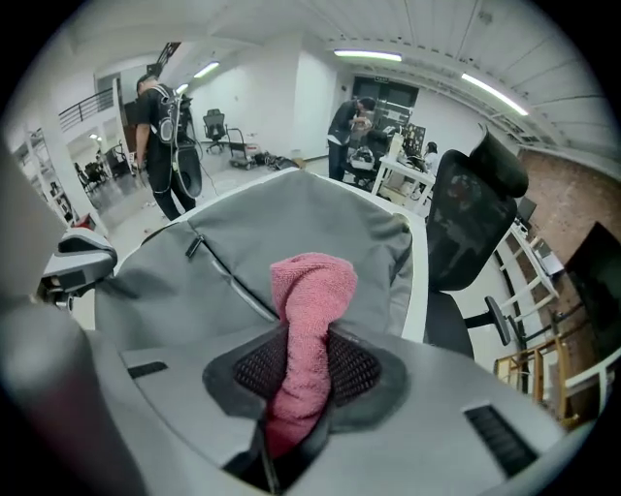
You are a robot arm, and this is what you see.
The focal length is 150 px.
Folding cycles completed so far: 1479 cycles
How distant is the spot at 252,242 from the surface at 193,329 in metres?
0.124
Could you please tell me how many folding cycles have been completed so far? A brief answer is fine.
1479 cycles
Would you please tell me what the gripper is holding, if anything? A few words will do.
A pink cloth
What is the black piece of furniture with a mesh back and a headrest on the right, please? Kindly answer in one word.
Chair
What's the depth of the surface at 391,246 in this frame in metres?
0.208
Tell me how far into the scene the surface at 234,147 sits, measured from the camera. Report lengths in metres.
2.440
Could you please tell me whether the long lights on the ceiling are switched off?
No, they are on.
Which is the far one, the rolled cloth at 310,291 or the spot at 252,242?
spot at 252,242
